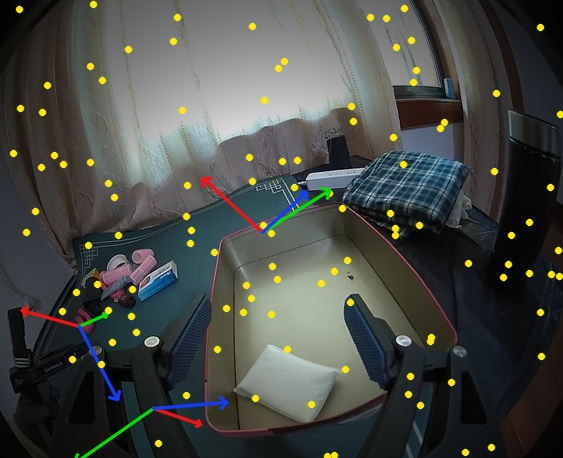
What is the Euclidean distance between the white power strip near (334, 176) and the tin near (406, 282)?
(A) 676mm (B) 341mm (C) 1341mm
B
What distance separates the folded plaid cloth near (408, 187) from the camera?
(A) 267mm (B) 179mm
A
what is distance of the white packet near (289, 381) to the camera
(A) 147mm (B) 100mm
A
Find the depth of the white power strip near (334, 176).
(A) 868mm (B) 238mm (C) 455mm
C
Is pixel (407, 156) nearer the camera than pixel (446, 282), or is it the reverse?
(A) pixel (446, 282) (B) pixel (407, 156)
A
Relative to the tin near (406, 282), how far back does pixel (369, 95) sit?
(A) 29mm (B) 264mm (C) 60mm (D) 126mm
B
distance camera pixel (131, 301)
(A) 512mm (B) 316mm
B
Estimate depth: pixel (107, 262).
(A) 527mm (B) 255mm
A
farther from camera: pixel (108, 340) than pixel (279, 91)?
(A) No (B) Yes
A
